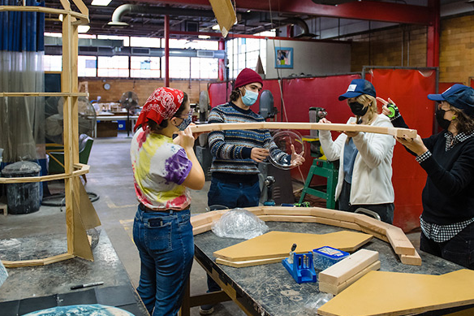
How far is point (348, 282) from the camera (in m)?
1.709
